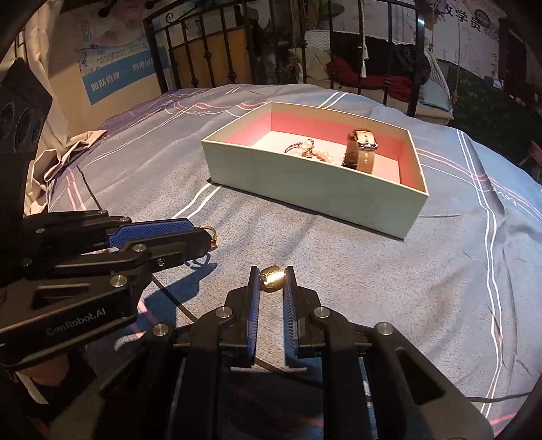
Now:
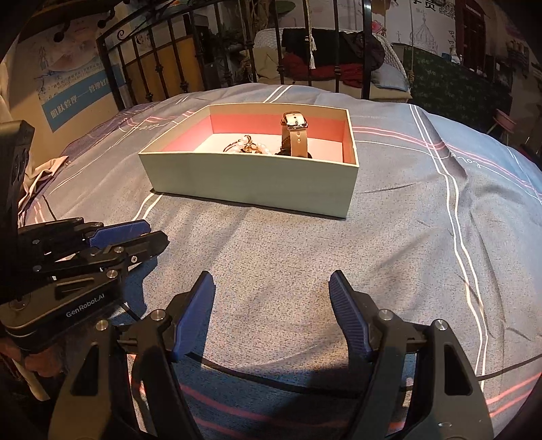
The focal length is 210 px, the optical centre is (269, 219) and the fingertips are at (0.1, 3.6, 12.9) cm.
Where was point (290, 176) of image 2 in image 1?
[359, 192]
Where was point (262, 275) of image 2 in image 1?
[329, 286]
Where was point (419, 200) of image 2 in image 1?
[465, 231]
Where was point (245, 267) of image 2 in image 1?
[314, 277]
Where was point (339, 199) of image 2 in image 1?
[403, 221]
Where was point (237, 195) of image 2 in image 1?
[303, 201]
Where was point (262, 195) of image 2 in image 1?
[329, 205]
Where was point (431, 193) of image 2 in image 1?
[475, 226]
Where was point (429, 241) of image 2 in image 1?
[470, 272]
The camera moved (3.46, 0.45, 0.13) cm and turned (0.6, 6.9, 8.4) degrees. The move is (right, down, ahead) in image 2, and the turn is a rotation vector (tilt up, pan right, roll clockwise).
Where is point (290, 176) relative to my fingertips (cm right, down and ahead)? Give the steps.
In image 1: (359, 192)
Lens distortion: too large to triangulate
Estimated depth ~ 14.7 cm
Right of the camera = (x - centre x) * depth / focal length = (290 - 269) * 14.7 / 210 = 1.5 cm
Down from the camera = (y - centre y) * depth / focal length = (176 - 219) * 14.7 / 210 = -3.0 cm
From the fingertips = (right, down, depth) - fingertips = (1.5, -3.0, 14.7) - (0.1, 3.6, 12.9) = (1.4, -6.6, 1.8) cm
Between the fingers? no
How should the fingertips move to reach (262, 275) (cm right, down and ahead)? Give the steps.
In image 1: (329, 286)
Lens distortion: too large to triangulate
Estimated depth ~ 13.1 cm
Right of the camera = (x - centre x) * depth / focal length = (262 - 269) * 13.1 / 210 = -0.4 cm
Down from the camera = (y - centre y) * depth / focal length = (275 - 219) * 13.1 / 210 = 3.5 cm
From the fingertips = (right, down, depth) - fingertips = (-0.4, 3.5, 13.1) - (0.1, 3.6, 12.9) = (-0.5, -0.1, 0.2) cm
Between the fingers? yes
